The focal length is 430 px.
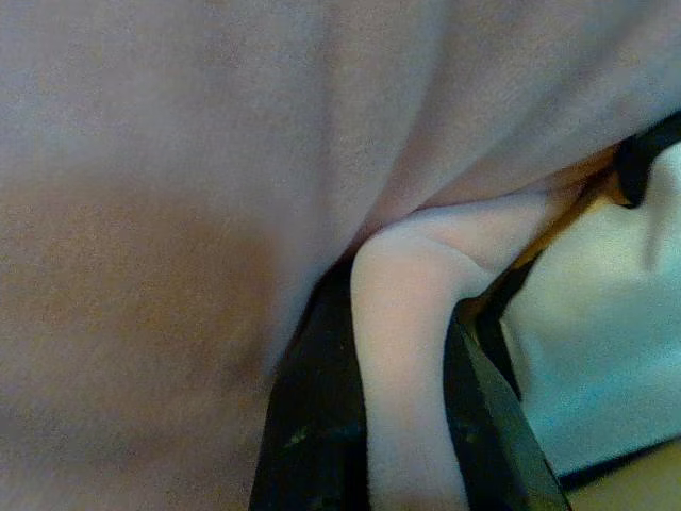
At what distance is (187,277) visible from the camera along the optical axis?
2.60 inches

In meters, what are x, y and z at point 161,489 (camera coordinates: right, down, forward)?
(-0.033, 0.044, 0.080)

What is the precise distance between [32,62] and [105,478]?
0.223ft

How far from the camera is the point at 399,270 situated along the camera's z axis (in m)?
0.065

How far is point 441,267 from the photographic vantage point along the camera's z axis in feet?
0.226

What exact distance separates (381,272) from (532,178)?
38 millimetres

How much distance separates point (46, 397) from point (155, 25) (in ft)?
0.186

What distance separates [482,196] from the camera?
0.081m

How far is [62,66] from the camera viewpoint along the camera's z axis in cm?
5.8

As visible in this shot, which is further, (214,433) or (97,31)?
(214,433)

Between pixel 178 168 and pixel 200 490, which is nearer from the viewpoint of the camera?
pixel 178 168

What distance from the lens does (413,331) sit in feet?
0.197

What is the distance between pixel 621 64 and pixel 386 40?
0.119 feet

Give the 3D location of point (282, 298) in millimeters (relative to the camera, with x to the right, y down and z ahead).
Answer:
(-9, 8, 72)

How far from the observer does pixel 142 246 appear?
6.4 cm

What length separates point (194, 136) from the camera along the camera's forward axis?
60 mm

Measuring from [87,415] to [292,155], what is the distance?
0.172 ft

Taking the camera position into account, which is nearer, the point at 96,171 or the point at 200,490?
the point at 96,171

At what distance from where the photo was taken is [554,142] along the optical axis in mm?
72

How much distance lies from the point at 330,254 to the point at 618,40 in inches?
2.07

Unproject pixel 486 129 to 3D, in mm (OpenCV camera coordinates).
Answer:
(23, -19, 66)
